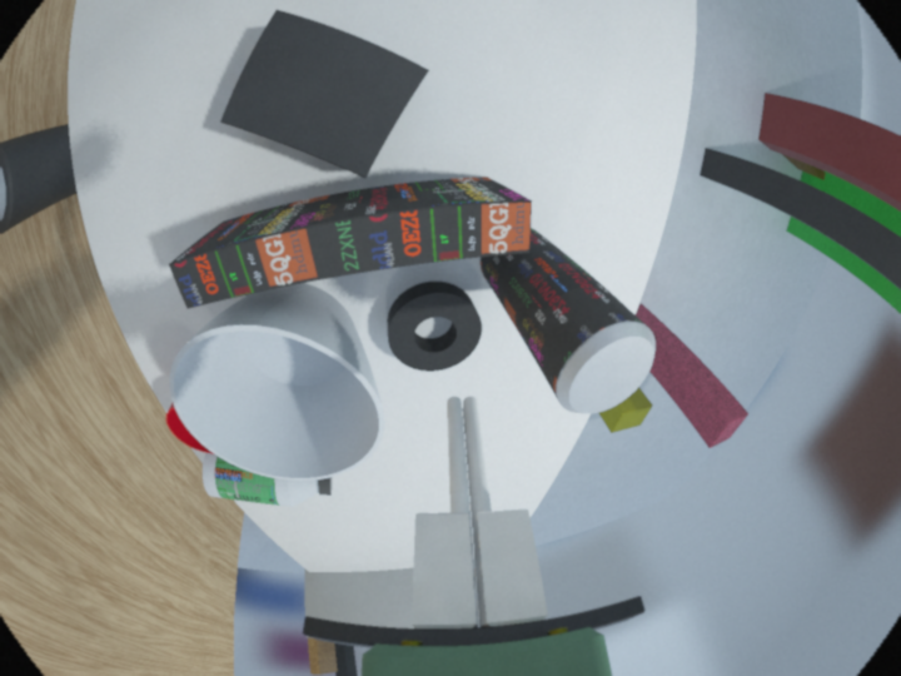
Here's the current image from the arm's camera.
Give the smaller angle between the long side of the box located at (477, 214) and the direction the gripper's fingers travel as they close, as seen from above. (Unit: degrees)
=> 4
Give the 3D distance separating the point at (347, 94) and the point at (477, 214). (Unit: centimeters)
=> 9
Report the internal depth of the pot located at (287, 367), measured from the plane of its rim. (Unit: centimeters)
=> 8
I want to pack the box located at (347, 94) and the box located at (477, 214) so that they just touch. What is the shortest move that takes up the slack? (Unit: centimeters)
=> 1
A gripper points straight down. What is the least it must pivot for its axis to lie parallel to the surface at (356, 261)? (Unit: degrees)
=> 90
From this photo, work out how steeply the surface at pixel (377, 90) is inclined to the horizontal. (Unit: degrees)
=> 0
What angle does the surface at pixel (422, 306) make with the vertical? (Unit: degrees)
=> 90
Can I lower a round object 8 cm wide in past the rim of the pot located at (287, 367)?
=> yes
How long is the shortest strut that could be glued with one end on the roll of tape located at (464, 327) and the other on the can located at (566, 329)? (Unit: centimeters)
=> 2
